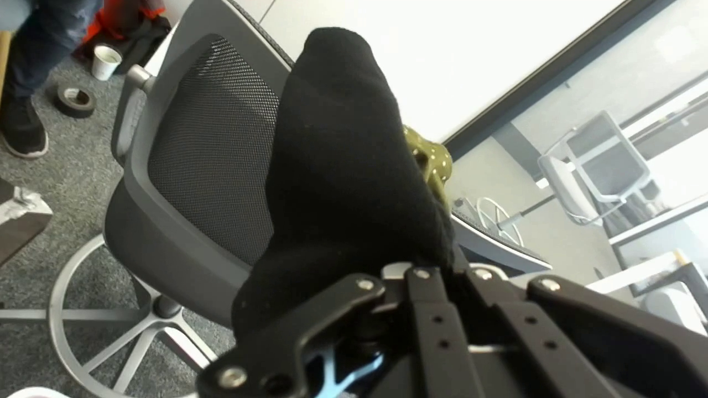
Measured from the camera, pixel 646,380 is 0.10 metres away.
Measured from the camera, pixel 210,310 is 0.62 metres away.
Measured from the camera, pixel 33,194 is 0.52 metres away.
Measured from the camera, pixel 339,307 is 0.11 metres away.
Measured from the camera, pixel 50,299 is 0.91 metres away.
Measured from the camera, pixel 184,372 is 1.22 metres away.
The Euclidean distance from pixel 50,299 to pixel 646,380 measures 1.12 metres.
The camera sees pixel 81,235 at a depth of 1.25 metres.
